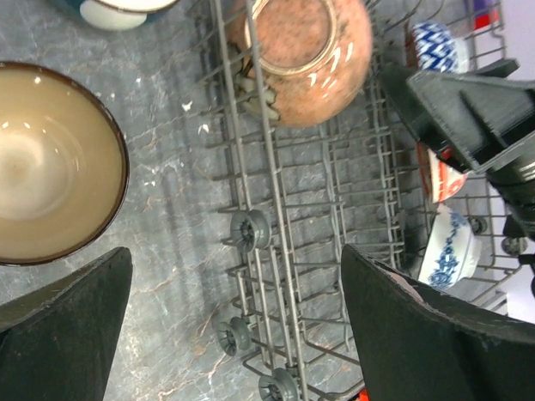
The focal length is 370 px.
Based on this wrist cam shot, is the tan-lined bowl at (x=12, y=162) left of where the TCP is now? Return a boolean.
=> True
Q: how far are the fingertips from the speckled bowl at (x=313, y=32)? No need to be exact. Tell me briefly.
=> roughly 19 cm
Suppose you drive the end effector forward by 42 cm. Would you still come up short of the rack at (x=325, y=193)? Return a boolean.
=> False
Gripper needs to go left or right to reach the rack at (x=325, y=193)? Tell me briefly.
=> Looks like right.
